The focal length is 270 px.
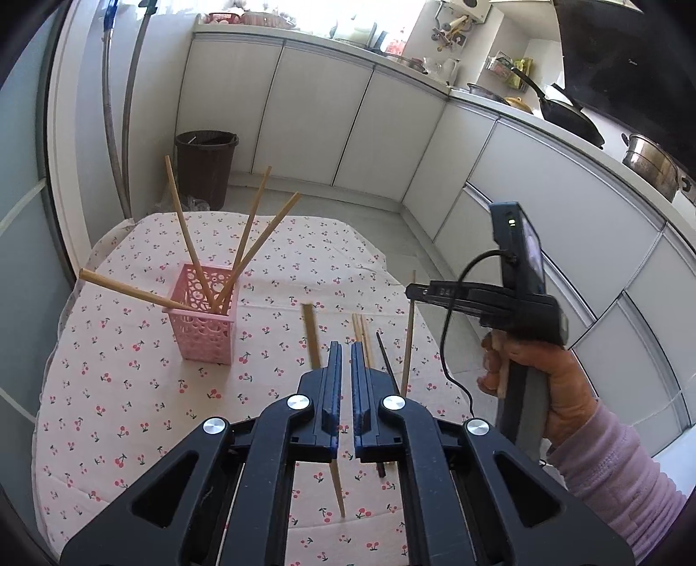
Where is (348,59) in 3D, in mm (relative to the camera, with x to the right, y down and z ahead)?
(2, -950, 842)

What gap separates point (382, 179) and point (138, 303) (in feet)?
4.109

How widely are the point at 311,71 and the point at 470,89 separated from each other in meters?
0.774

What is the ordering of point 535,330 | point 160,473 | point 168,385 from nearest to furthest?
point 160,473
point 535,330
point 168,385

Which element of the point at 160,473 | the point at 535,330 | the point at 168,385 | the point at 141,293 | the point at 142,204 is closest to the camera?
the point at 160,473

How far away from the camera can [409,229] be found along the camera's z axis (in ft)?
4.613

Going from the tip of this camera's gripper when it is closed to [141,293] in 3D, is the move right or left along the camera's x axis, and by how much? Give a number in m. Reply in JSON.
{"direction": "left", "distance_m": 0.175}

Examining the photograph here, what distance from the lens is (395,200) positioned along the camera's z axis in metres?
1.423

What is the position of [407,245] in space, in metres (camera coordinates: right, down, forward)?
(0.284, -0.187, 1.260)

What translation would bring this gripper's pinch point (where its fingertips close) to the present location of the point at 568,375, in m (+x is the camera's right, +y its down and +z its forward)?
(0.169, 0.035, 0.014)

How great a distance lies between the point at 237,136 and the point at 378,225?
2.591 feet

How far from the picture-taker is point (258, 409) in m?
0.277

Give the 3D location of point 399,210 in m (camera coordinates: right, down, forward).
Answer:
(0.290, -0.422, 1.473)

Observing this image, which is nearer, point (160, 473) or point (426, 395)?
point (160, 473)

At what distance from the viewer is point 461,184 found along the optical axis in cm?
99.1

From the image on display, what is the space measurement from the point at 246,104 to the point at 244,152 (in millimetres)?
231

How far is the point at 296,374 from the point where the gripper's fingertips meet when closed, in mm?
225

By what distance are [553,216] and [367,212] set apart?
0.952m

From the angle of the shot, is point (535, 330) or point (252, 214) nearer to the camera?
point (535, 330)

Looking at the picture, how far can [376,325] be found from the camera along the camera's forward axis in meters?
0.439

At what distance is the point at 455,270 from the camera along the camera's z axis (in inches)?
40.30

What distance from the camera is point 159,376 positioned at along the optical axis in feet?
0.830

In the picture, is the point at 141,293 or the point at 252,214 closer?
the point at 141,293

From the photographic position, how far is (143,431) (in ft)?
0.646

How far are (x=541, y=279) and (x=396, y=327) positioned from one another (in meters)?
0.284

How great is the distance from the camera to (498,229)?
0.195 metres

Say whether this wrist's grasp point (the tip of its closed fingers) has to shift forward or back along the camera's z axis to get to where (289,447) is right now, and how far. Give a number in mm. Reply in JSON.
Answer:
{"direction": "back", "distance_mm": 65}
